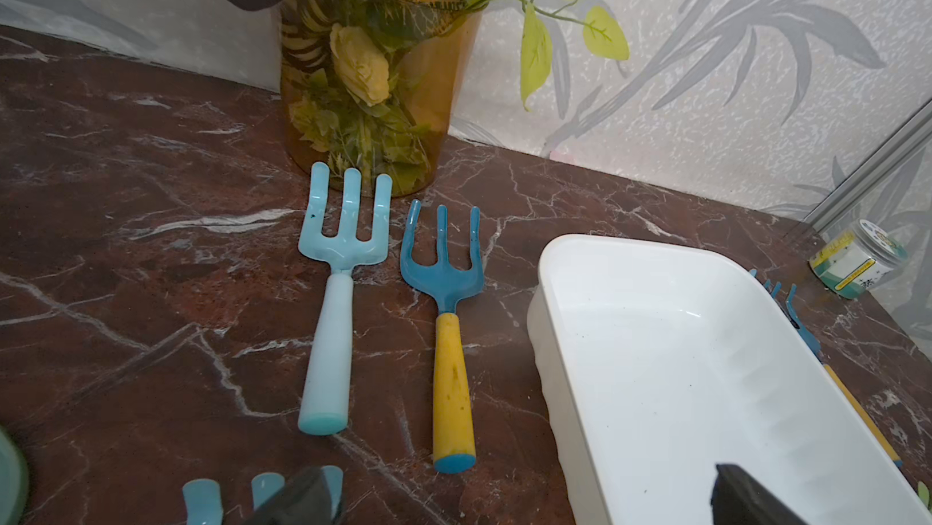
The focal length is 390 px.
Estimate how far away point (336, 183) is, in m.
0.344
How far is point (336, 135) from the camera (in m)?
0.331
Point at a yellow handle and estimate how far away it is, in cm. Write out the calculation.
Pixel: (455, 445)
Endpoints: (454, 313), (454, 472)
Span in the image = 472 - 313 = 159 px
True span ~ 10.1 cm
Depth = focal length * true span / span in the image = 390 * 10.1 / 159 = 24.8 cm
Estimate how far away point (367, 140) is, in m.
0.340
